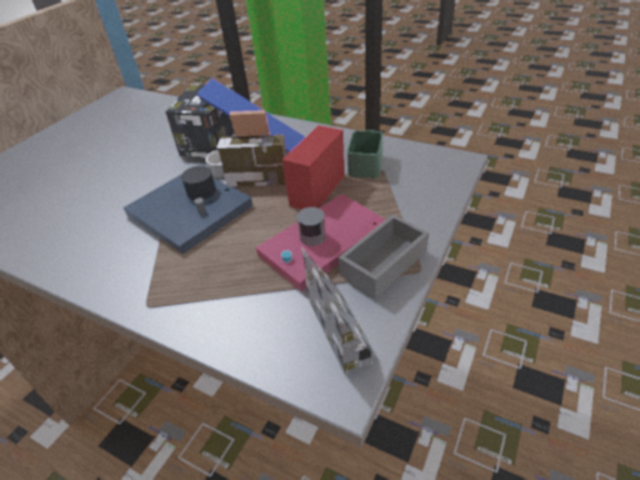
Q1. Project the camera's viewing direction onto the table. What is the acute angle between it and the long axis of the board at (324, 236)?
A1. 51°.

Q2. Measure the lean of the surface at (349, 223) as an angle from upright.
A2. 90°.

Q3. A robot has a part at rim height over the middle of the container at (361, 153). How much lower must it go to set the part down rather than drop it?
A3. 1.8 inches.

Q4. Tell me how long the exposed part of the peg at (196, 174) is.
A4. 1.4 inches.

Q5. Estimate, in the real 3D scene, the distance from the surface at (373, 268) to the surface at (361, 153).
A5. 12.4 inches.

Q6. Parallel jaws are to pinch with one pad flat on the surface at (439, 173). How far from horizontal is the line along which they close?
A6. 90°.

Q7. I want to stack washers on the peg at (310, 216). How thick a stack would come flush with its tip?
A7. 1.6 inches.

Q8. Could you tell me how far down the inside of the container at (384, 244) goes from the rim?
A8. 1.2 inches.

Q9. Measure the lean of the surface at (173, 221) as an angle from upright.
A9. 90°.

